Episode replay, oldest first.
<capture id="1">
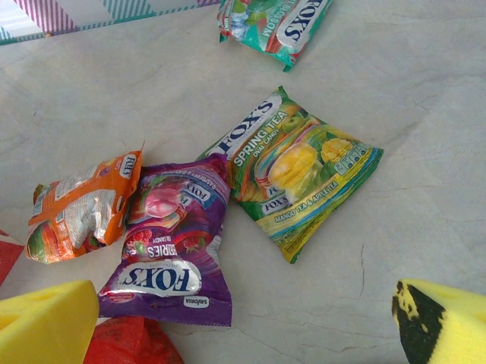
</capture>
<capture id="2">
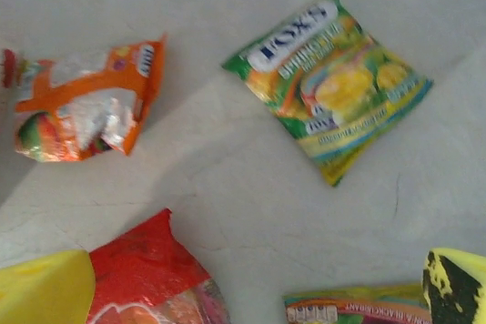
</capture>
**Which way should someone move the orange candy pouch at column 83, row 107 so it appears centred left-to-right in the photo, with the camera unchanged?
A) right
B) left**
A

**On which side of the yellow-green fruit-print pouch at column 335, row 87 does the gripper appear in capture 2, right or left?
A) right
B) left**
B

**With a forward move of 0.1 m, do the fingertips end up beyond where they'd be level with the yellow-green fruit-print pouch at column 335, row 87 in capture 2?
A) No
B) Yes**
A

